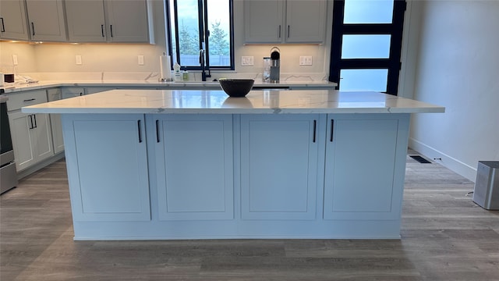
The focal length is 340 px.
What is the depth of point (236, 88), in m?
2.363
